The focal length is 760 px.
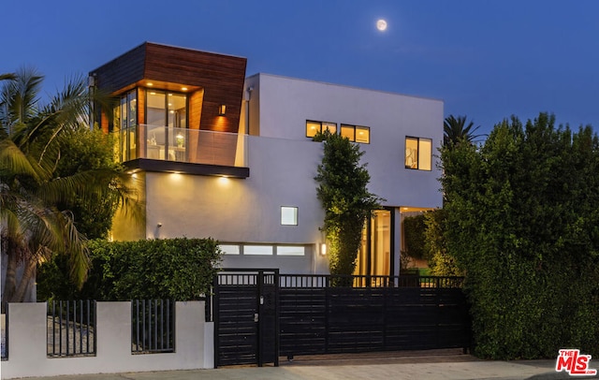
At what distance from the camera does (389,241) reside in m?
26.7

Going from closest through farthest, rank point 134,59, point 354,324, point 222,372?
point 222,372 < point 354,324 < point 134,59

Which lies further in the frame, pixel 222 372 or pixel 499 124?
pixel 499 124

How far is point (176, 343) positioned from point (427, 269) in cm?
1992

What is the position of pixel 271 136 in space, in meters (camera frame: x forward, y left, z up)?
(24.28, 0.88, 1.71)

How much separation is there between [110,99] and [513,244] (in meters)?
9.61

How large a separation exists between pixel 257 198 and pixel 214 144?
7.13ft

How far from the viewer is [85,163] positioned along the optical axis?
20391 millimetres

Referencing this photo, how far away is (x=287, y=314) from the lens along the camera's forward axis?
15773mm

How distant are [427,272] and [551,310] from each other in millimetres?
13542

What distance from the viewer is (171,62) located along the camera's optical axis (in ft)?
73.5

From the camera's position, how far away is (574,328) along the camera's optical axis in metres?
17.7

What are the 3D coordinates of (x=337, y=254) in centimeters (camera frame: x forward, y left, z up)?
(2358, -117, -198)

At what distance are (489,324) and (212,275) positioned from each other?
6596mm

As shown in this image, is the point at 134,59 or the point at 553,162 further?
the point at 134,59

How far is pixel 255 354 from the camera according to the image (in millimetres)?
14992

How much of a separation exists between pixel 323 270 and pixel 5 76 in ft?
37.7

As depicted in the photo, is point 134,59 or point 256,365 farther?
point 134,59

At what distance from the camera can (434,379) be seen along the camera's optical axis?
46.4 ft

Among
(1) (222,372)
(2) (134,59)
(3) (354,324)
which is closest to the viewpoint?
(1) (222,372)

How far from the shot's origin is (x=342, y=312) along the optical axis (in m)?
16.5

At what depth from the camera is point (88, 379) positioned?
1273cm

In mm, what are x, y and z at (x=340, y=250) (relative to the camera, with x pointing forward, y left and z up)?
(23609, -1260, -1868)
